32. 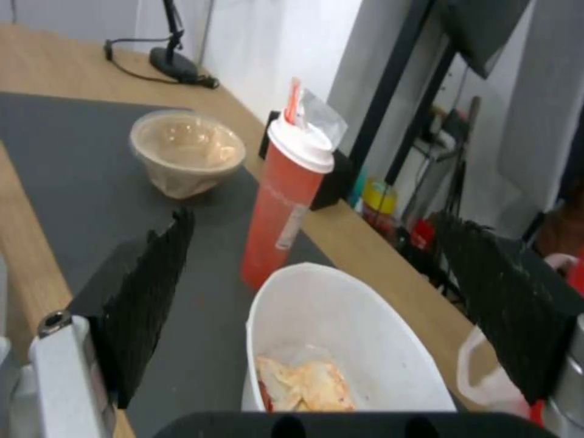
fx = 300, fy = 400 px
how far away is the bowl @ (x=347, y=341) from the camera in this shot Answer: 15.2 inches
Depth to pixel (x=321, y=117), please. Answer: 26.5 inches
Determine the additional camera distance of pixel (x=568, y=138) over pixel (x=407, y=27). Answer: 14.1 inches
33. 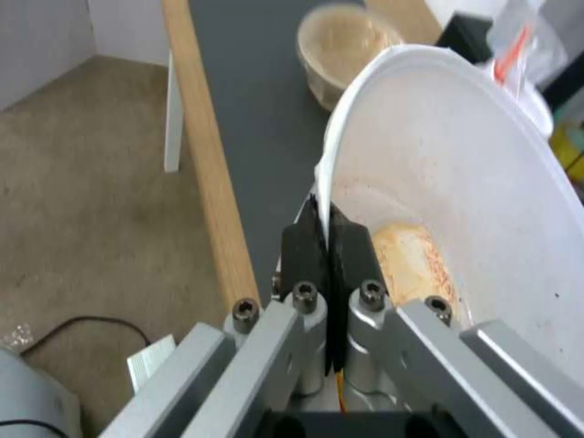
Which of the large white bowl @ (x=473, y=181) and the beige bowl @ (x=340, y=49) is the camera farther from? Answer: the beige bowl
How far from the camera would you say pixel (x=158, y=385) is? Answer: 2.6 inches
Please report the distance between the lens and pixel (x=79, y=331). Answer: 36.9 inches
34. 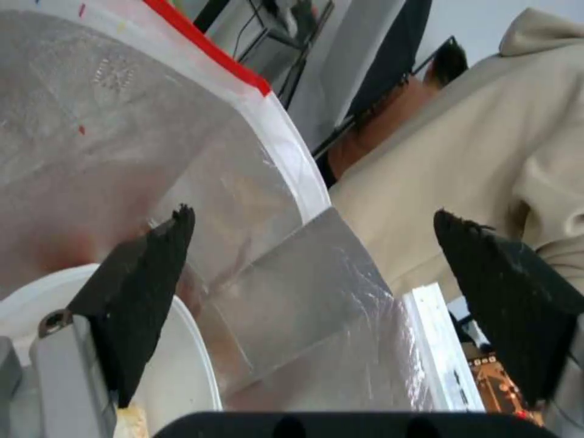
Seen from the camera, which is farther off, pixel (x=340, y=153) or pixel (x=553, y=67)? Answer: pixel (x=340, y=153)
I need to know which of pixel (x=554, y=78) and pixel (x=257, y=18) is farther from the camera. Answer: pixel (x=257, y=18)
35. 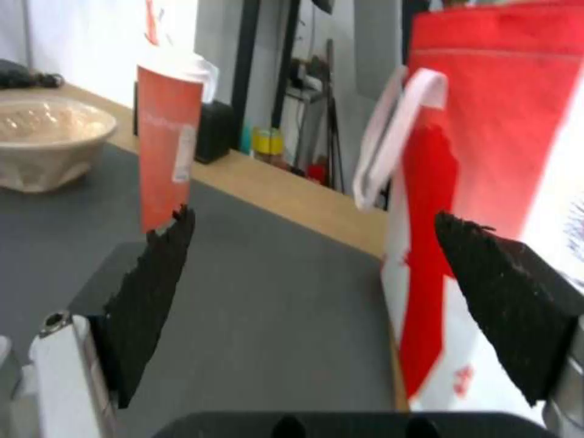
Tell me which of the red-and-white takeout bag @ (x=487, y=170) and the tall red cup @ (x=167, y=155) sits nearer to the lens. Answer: the red-and-white takeout bag
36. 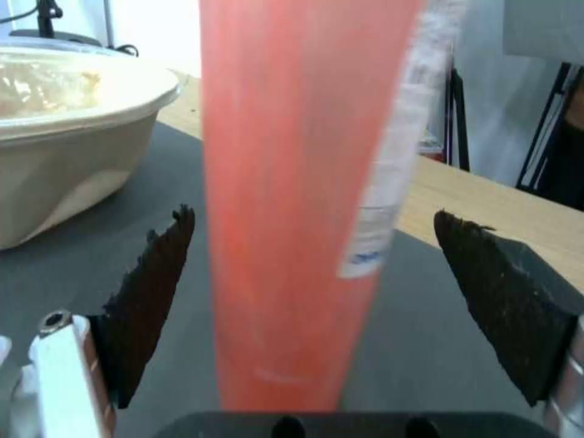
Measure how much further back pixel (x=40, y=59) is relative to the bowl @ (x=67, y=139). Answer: 2.9 inches
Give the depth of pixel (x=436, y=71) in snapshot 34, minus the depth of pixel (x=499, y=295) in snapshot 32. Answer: 57.8 inches
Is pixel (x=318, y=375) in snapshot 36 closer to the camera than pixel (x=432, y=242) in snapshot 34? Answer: yep
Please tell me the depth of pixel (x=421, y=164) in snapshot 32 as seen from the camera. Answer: 63.8 inches
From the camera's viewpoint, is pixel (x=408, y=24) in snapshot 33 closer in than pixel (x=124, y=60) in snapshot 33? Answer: yep
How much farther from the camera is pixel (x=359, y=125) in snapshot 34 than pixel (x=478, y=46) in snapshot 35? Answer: 59.0 inches
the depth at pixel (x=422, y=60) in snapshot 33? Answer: 6.7 inches
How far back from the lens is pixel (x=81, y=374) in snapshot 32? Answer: 2.5 inches
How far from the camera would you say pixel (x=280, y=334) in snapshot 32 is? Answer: 14.9 inches
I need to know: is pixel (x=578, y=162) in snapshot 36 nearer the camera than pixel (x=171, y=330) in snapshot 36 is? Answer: nope
